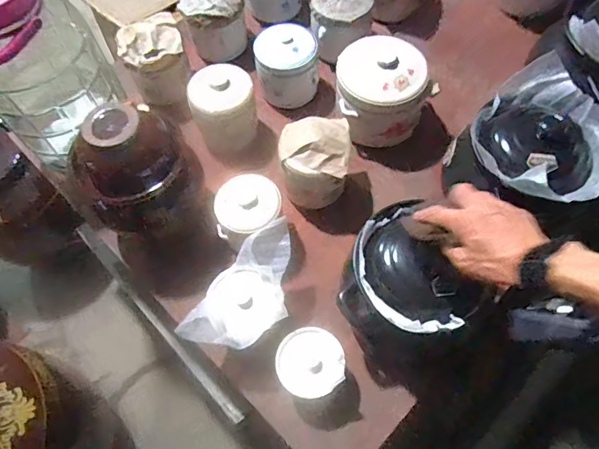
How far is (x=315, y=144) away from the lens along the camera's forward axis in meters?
0.723

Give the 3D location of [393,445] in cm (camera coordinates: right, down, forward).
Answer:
(22.6, 53.0, 110.0)

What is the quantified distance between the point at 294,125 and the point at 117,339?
2.701ft

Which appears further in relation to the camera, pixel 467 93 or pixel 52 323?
pixel 52 323

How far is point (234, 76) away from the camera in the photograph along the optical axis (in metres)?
0.790

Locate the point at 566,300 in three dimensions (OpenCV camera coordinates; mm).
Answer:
(233, 67, 393)

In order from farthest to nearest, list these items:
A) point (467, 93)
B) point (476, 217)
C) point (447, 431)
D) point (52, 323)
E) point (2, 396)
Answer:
point (52, 323) → point (447, 431) → point (467, 93) → point (2, 396) → point (476, 217)

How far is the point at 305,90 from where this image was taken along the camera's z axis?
879mm

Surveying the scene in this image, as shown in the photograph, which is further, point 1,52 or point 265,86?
point 265,86

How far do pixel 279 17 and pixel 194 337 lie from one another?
2.321 ft

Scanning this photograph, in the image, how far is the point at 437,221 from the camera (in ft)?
1.627

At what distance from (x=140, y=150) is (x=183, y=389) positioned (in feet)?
2.376

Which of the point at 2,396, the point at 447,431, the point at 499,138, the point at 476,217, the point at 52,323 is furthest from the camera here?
the point at 52,323

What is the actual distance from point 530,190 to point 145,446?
41.88 inches

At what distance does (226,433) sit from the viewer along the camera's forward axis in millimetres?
1135

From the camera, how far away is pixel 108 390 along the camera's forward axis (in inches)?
48.23

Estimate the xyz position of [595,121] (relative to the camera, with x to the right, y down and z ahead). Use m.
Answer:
(0.453, -0.158, 0.690)

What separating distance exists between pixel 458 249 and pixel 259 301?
310 millimetres

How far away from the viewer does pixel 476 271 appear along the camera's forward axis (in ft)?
1.498

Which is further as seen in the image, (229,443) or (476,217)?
(229,443)

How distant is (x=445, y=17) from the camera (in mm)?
985

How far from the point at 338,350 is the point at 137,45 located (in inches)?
24.63

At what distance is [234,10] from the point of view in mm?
883
